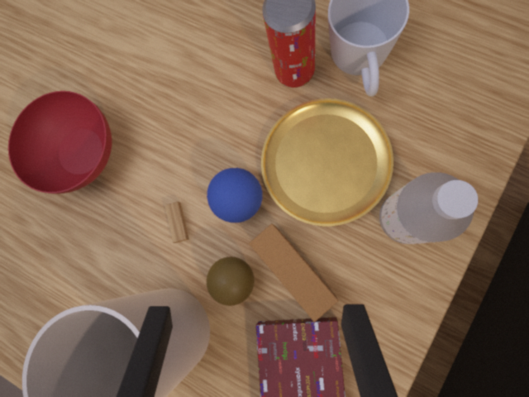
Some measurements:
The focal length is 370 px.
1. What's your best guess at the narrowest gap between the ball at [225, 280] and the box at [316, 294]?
0.018 m.
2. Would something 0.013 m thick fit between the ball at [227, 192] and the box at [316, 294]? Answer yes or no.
Yes.
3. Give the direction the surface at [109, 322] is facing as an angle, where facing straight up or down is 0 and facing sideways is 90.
89 deg.
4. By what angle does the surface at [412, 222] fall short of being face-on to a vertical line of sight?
61 deg.
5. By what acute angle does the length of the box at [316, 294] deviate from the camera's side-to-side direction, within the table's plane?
49 deg.
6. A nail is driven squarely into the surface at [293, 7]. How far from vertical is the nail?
0 deg.
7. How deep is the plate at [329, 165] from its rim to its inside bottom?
0.010 m.
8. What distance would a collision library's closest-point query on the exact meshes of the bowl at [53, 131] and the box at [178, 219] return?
0.089 m.
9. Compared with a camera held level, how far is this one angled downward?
79 deg.
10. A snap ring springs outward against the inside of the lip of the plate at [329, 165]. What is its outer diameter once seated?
0.156 m.
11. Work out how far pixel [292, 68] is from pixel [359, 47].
0.078 m.
